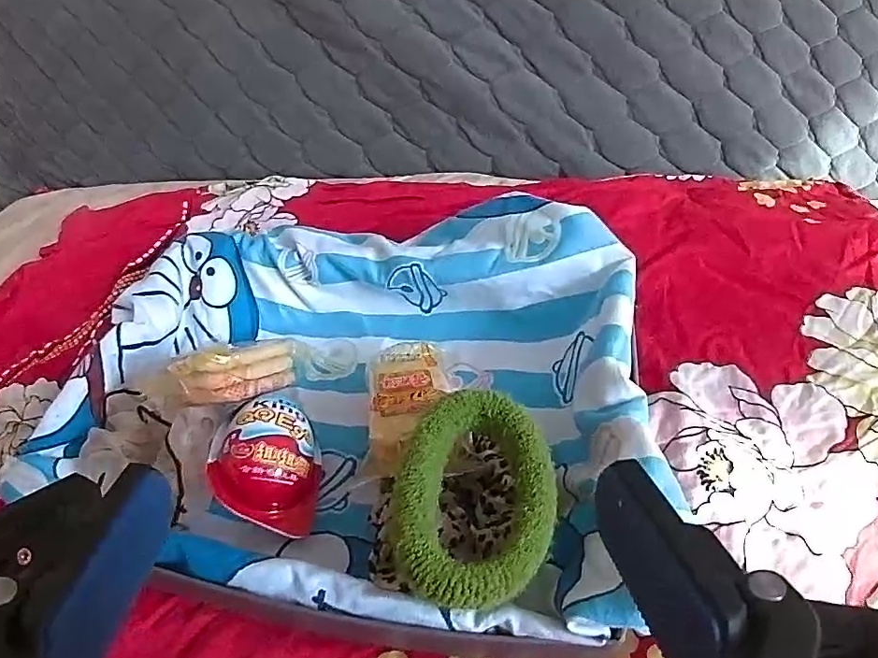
Question: Supposing the image were spun a quarter turn four times, would the leopard scrunchie @ column 480, row 501 lie to the right or left of the red Kinder egg @ column 265, row 458?
(1) right (2) left
Answer: 1

Question: Reading the picture like a line of English text, which of the leopard scrunchie @ column 480, row 501 or the beige sheer scrunchie @ column 131, row 431 would you reach first?
(1) the leopard scrunchie (2) the beige sheer scrunchie
Answer: 2

Question: Would tapping the red Kinder egg @ column 265, row 458 from the left move it closer to the middle of the image?
(1) no (2) yes
Answer: 2

